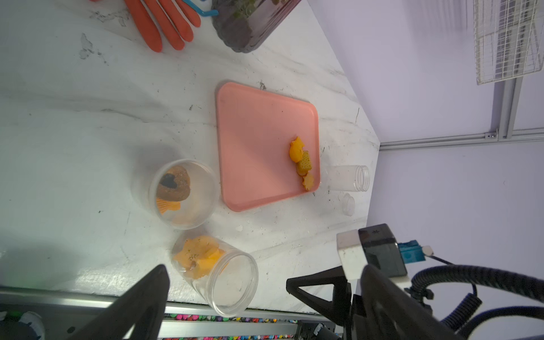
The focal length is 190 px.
**Does the TCP fall short of the pink rectangular tray at [253, 141] after 400 mm along its heading? Yes or no?**
No

**Find the left/right offset of the pink rectangular tray at [253, 141] relative to the tips of the gripper.**
28 mm left

